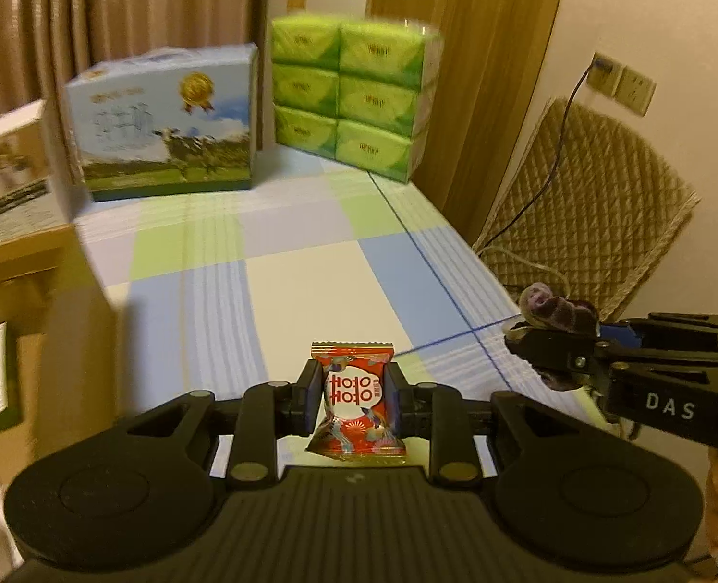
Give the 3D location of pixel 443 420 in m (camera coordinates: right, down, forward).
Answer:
(0.022, 0.033, 0.086)

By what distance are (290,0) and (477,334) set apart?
3.074 ft

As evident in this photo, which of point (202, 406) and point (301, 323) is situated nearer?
point (202, 406)

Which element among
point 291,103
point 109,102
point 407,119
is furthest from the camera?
point 291,103

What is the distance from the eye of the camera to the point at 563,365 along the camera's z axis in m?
0.153

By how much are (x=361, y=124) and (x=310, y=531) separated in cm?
57.1

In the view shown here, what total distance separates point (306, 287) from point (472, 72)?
2.021ft

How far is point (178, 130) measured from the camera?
1.342 feet

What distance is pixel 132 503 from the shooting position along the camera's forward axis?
4.5cm

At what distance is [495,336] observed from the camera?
0.385m

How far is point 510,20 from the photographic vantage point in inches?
22.49

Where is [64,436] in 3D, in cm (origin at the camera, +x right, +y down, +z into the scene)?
(-18.1, 9.2, 15.1)

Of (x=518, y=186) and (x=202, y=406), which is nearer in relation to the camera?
(x=202, y=406)

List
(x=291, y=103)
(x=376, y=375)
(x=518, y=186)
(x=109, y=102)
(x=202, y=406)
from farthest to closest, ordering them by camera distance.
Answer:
1. (x=518, y=186)
2. (x=291, y=103)
3. (x=109, y=102)
4. (x=376, y=375)
5. (x=202, y=406)

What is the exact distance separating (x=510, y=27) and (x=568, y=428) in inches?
33.83

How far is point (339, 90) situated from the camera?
501 millimetres

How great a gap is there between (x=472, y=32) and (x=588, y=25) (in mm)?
322

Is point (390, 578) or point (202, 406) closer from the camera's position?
point (390, 578)

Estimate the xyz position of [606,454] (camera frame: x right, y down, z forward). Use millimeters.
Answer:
(52, 35, 56)

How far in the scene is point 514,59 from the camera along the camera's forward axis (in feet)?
2.167

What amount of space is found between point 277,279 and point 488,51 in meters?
0.671

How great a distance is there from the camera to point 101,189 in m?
0.432

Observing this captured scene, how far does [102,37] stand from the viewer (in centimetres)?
75.5
